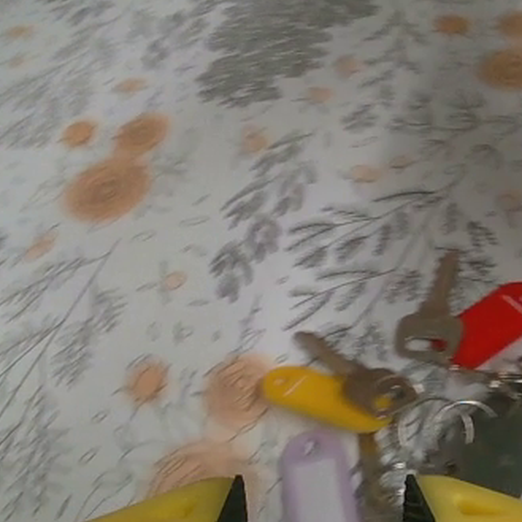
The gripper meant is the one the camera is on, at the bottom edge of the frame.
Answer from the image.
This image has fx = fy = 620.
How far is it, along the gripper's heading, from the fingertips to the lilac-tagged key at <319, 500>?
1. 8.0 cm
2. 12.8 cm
1. 8.0 cm
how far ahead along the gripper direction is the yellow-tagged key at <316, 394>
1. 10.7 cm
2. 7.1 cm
1. 10.7 cm
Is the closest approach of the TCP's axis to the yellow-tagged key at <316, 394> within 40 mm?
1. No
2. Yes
1. No
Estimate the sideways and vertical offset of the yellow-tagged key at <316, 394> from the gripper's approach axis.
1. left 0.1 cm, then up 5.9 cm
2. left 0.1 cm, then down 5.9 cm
2. left 0.1 cm, then down 5.9 cm
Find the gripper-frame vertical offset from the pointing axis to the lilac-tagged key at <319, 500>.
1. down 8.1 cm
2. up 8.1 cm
1. down 8.1 cm
